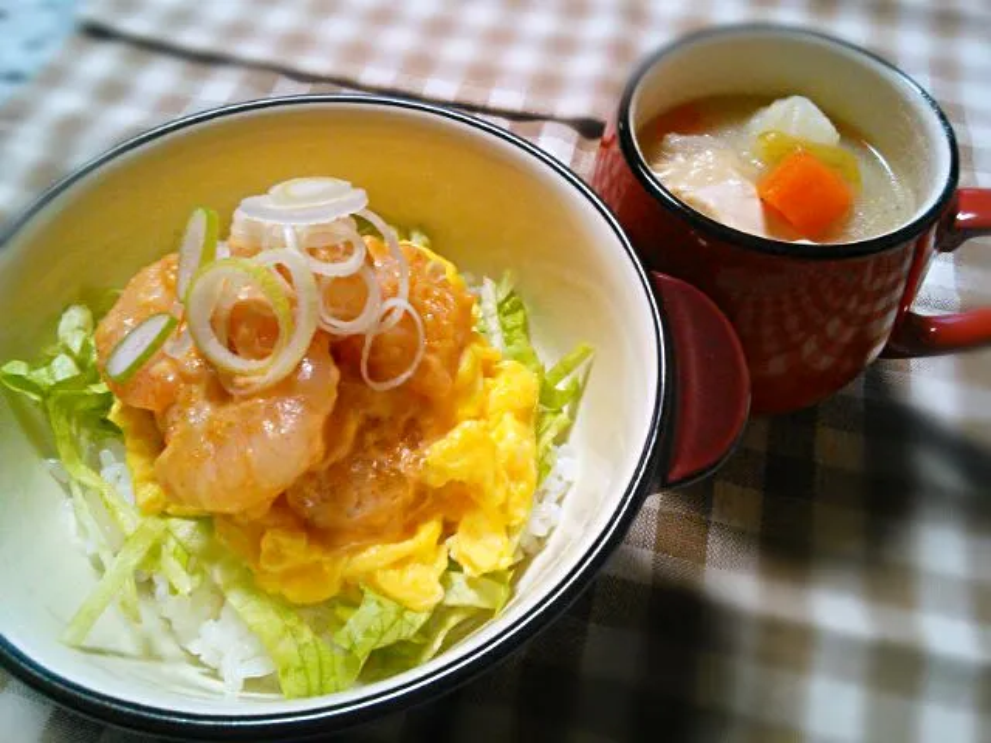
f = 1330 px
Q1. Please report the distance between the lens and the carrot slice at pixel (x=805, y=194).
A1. The depth is 36 cm.

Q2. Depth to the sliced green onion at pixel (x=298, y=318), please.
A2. About 31 cm from the camera.

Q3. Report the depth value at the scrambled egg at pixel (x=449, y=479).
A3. Looks like 33 cm.

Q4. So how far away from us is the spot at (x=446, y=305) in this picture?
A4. Maybe 34 cm.

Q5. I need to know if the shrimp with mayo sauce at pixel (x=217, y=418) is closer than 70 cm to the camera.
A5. yep

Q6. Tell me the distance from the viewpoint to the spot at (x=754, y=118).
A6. 39 cm or so.

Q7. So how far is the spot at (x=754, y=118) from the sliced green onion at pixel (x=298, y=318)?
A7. About 16 cm, straight-line.

